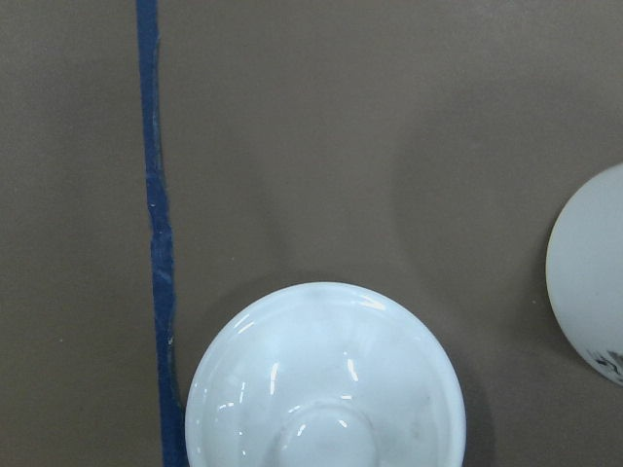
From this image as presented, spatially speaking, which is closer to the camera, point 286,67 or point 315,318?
point 315,318

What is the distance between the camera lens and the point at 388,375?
0.175 m

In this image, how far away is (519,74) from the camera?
0.661 feet

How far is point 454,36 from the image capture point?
0.667 feet

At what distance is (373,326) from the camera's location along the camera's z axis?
176mm

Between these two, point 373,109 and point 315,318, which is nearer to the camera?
point 315,318

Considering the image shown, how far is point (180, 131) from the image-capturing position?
0.652 feet

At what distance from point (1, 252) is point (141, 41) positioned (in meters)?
0.111

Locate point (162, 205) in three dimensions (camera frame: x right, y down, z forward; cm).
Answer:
(-6.5, -1.3, 19.6)

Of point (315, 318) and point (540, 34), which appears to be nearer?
point (315, 318)

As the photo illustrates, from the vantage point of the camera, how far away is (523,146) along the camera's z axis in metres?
0.198

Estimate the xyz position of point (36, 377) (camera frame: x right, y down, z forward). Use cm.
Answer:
(-11.5, 5.9, 18.9)

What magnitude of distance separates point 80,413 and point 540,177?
0.220m

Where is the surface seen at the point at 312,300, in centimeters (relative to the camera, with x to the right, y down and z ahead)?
(0.0, 2.5, 17.6)

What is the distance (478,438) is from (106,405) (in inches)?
6.08

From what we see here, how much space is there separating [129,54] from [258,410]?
0.533 ft

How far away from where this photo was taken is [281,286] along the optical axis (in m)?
0.192

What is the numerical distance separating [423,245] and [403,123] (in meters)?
0.055

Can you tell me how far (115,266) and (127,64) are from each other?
90mm

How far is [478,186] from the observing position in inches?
7.75

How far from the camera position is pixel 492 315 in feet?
0.628
